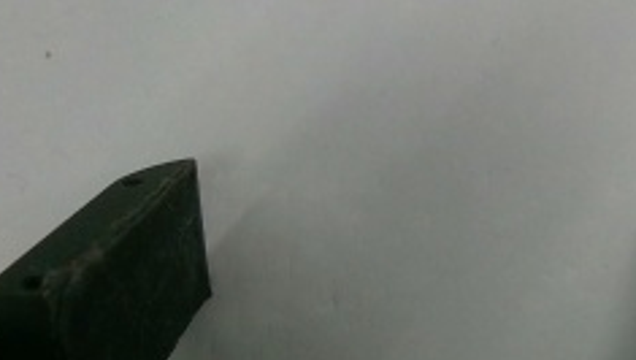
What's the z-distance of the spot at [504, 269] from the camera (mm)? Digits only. 98
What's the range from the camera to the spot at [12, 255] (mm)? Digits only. 111
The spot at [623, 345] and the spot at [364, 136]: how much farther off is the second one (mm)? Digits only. 20
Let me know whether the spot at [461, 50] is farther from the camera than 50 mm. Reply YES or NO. YES
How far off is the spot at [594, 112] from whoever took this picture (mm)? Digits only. 105
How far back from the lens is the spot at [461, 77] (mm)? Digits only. 112
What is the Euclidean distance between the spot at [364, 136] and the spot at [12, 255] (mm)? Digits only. 65
